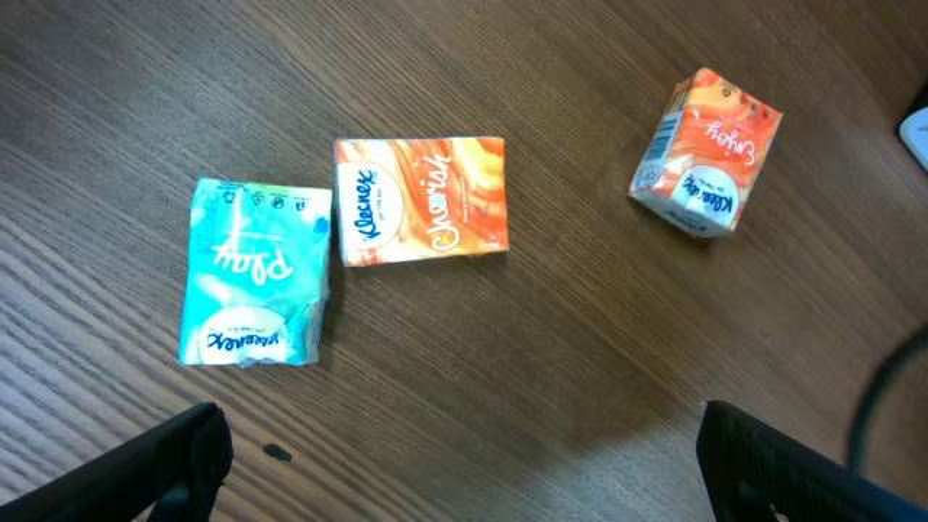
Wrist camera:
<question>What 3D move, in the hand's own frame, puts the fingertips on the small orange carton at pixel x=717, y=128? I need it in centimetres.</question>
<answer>Go 12.8 cm right, 2.9 cm up and 17.2 cm forward.</answer>
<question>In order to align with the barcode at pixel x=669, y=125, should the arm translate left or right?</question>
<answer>Right for the barcode at pixel x=669, y=125.</answer>
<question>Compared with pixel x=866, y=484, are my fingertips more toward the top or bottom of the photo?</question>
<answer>The fingertips are closer to the top edge than pixel x=866, y=484.</answer>
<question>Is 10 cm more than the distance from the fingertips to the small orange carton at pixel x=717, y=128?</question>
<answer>no</answer>
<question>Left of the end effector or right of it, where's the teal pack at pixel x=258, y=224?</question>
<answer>Should be left.</answer>
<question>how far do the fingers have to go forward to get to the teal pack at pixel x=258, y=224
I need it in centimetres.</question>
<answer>That'd be 9.1 cm.</answer>
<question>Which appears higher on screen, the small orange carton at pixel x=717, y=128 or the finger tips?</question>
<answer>In the photo, the small orange carton at pixel x=717, y=128 appears higher than the finger tips.</answer>
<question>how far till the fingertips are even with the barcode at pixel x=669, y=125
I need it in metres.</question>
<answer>0.181 m or so.</answer>
